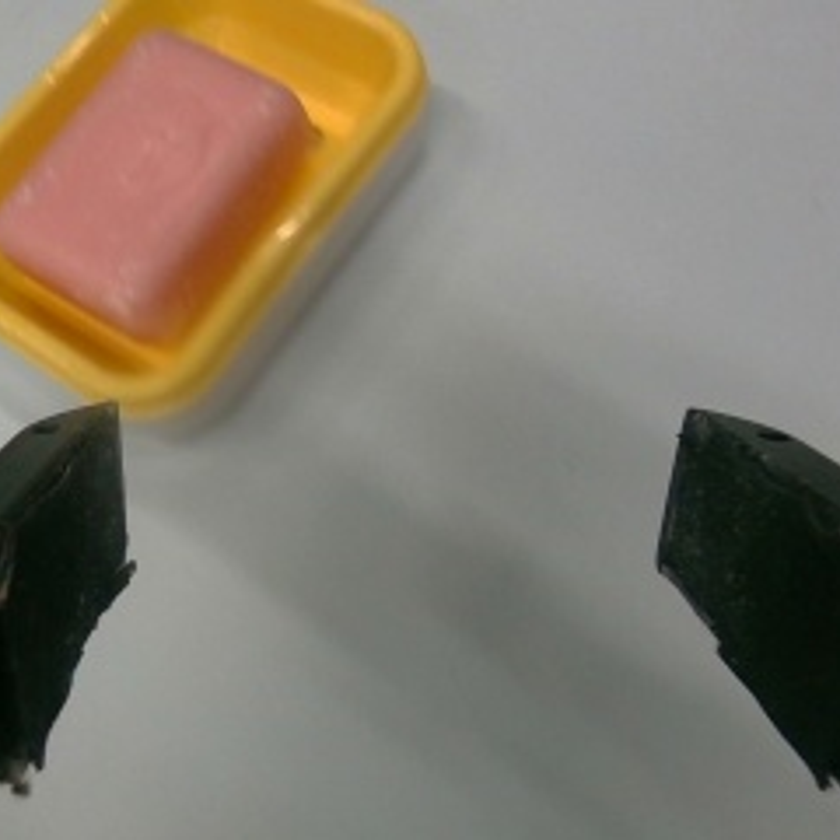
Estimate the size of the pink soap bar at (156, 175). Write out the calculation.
Physical size ≈ 7.4 cm
Endpoints: (71, 299), (232, 65)
Apparent size = √((232 - 71)² + (299 - 65)²) = 284 px
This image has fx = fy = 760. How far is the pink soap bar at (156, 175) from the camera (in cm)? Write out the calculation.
Distance = focal length · physical size / apparent size = 760 · 7.4 / 284 = 19.8 cm
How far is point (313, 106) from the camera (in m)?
0.228
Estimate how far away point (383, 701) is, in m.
0.186
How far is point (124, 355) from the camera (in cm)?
19.2
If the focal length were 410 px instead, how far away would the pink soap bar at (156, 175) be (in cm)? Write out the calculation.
Distance = focal length · physical size / apparent size = 410 · 7.4 / 284 = 10.7 cm
